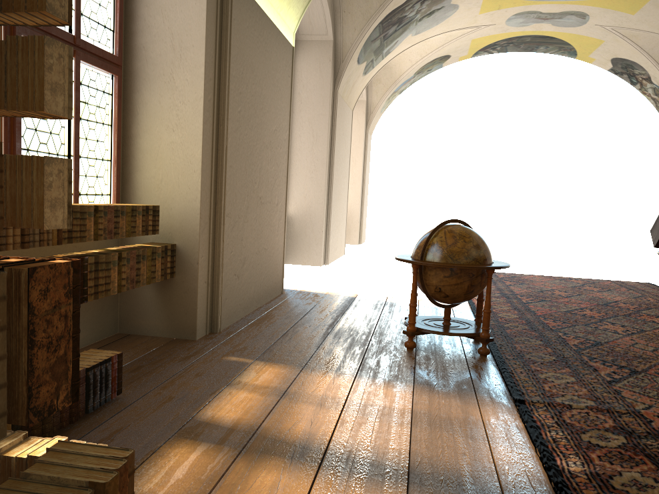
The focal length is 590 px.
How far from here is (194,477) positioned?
3.26m

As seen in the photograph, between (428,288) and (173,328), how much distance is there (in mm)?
2810

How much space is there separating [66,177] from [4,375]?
0.75 metres

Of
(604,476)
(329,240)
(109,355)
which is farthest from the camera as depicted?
(329,240)

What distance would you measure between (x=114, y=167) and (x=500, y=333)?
16.3 feet

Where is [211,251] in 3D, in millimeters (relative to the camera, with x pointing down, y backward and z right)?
(46, -6630, -1329)

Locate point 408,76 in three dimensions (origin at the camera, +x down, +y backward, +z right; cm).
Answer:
(-610, -2132, 283)

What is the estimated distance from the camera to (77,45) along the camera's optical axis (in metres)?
5.31

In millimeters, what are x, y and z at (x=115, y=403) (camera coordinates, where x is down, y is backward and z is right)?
(1156, -4340, -1583)

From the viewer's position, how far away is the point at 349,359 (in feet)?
19.4

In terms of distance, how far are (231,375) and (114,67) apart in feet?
10.8

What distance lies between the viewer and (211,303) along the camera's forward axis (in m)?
6.73

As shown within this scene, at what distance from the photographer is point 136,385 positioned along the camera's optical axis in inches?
188

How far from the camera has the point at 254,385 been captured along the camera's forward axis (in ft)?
16.1

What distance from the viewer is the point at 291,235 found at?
46.5ft

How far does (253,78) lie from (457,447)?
533 cm

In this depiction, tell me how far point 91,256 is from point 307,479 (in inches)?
102

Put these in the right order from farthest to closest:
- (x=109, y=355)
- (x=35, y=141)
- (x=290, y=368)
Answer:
(x=290, y=368)
(x=35, y=141)
(x=109, y=355)

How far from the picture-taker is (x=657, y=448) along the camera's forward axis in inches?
157

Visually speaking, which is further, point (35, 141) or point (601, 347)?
point (601, 347)

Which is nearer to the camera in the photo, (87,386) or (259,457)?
(259,457)

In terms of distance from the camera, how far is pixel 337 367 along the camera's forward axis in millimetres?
5594

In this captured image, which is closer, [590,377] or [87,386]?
[87,386]
